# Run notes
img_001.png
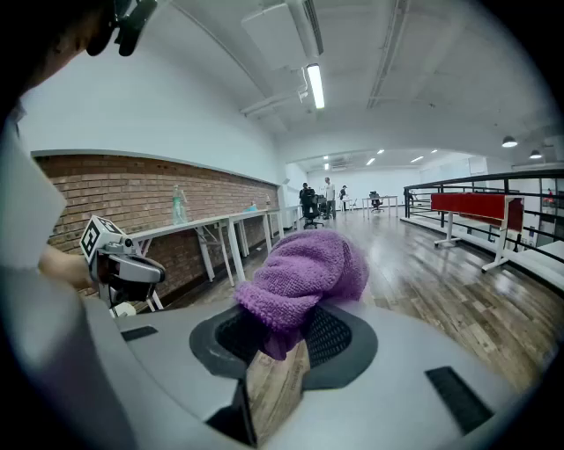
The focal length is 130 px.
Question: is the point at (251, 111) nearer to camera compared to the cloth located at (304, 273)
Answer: No

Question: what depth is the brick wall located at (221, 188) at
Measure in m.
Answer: Approx. 1.85 m

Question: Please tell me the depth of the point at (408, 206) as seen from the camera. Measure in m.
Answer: Approx. 2.87 m

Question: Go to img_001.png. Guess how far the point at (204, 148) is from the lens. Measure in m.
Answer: Approx. 1.45 m

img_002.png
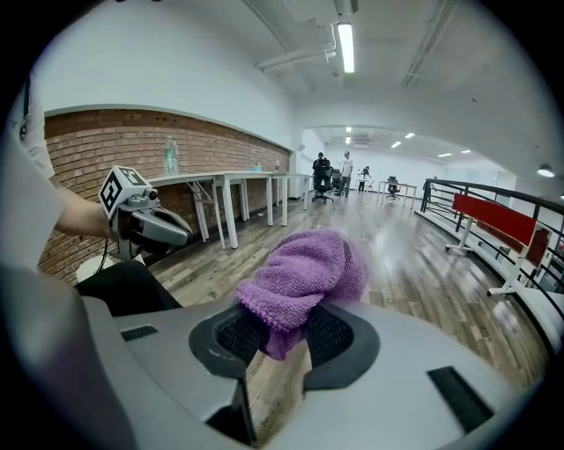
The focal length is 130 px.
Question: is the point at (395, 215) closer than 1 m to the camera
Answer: No

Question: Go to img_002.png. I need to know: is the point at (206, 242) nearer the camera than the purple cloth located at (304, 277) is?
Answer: No

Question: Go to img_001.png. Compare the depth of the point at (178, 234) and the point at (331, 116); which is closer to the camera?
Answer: The point at (178, 234)

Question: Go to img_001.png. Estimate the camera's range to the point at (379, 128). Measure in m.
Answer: Approx. 2.72 m

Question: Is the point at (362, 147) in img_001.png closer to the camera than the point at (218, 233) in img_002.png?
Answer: No

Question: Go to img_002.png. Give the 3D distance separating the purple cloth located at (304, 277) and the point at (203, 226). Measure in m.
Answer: Approx. 1.62 m

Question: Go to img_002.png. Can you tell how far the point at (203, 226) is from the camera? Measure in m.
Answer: Approx. 1.39 m

